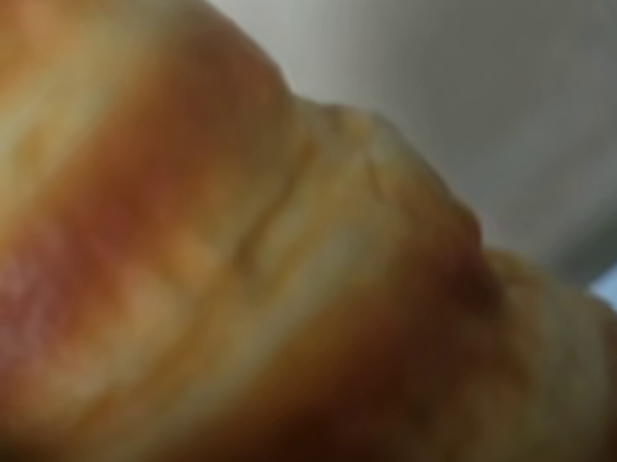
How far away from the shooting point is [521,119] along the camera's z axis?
27.4cm

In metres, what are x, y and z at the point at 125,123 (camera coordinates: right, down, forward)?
(-0.015, -0.009, 0.091)

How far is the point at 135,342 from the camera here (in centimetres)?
8.6

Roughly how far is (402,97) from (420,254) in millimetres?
173

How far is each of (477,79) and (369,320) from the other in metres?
0.185

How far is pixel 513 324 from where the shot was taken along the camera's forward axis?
0.101 meters

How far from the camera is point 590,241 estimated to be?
0.292 m

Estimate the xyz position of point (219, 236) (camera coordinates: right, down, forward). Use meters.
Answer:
(-0.007, 0.000, 0.091)

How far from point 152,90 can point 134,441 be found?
2.9 cm

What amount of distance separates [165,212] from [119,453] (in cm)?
1.9

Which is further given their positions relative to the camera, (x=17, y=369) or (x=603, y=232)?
(x=603, y=232)

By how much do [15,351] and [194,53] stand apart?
30mm

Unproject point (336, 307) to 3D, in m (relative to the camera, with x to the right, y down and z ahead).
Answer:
(0.002, 0.006, 0.091)

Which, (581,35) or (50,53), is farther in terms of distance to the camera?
(581,35)

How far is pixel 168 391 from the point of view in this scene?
0.282 feet

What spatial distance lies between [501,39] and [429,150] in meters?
0.031

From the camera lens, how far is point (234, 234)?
0.091 m

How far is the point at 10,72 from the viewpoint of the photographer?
9.2 centimetres

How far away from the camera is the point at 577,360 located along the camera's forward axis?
0.336 feet

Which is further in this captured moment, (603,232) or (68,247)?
(603,232)

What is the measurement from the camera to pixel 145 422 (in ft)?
0.281
